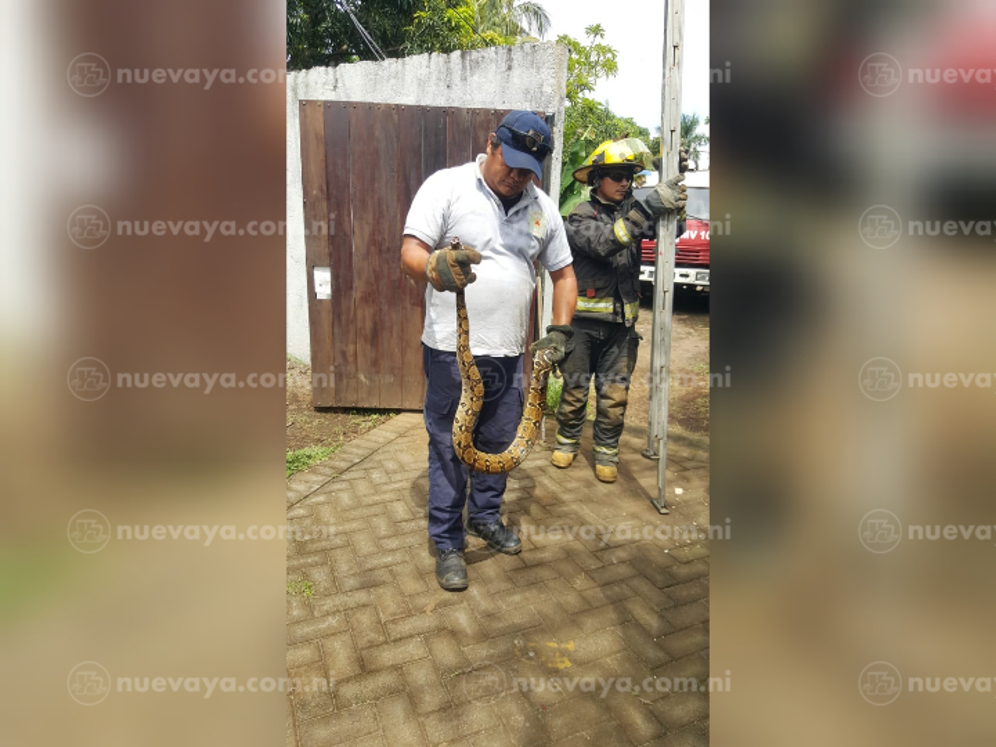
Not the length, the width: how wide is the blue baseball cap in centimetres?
Roughly 18 centimeters.

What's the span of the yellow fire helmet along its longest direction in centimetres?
I'd say 39 centimeters.

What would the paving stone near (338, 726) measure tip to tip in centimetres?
23 centimeters end to end.

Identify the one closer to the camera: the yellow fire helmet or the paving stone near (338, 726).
The paving stone is nearer the lens.

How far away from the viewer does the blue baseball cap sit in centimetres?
245 centimeters, roughly.

